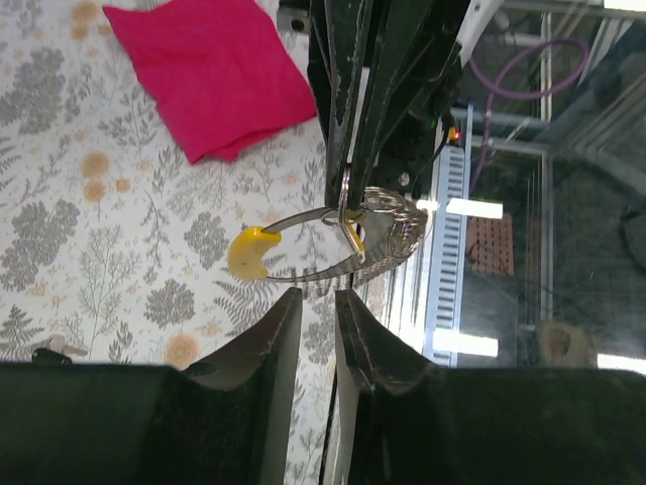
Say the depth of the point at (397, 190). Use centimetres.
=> 50.2 centimetres
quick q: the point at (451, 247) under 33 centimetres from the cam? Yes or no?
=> no
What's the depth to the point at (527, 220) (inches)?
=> 19.3 inches
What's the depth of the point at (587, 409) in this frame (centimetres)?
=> 3.1 centimetres
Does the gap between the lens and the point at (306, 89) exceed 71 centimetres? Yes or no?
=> no
